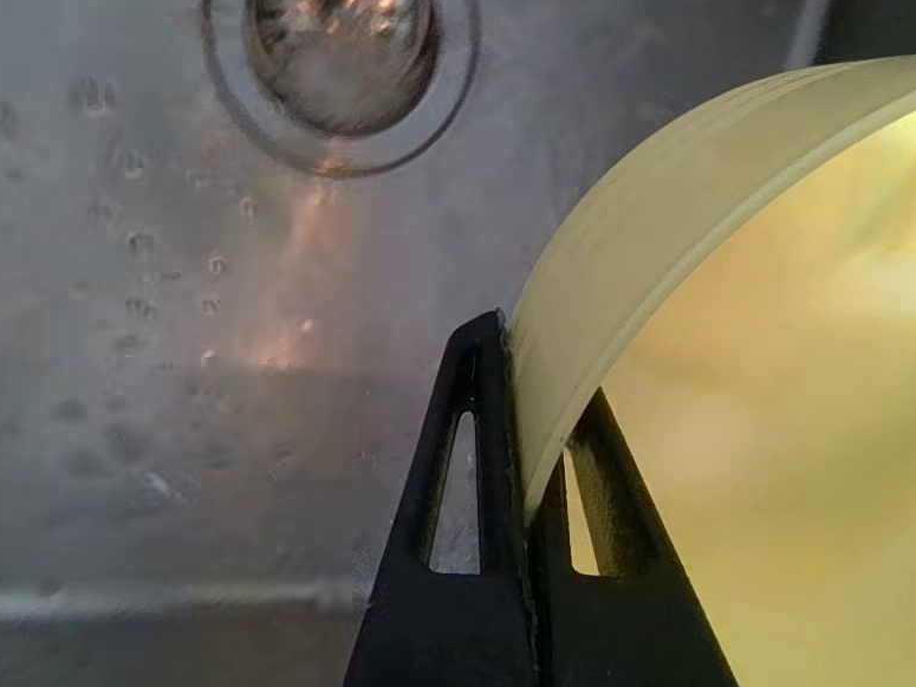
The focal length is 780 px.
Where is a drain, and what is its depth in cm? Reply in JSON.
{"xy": [339, 36], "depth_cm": 34.3}
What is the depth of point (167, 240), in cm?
33.9
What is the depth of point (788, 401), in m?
0.16
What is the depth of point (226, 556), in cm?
37.4
